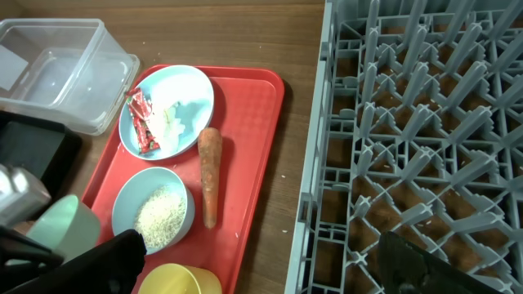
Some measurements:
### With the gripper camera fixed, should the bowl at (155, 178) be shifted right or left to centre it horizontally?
right

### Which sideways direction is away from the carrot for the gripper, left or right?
right

